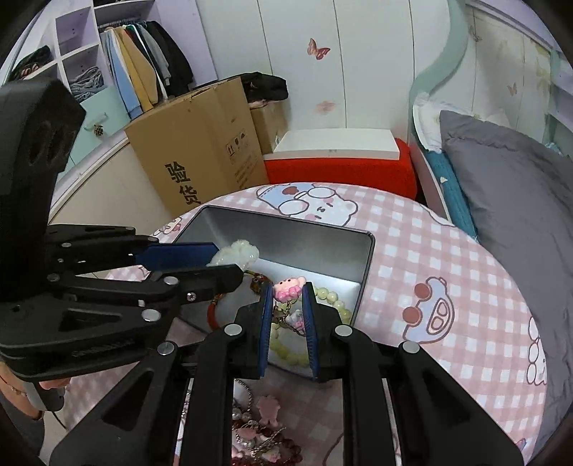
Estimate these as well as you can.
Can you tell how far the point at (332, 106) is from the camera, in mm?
about 1088 millimeters

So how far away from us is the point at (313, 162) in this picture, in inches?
about 39.6 inches

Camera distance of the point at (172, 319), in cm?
about 8.0 centimeters

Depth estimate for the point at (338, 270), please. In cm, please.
about 17.6 centimeters

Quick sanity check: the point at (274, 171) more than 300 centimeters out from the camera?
no

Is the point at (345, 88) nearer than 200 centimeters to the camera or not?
yes

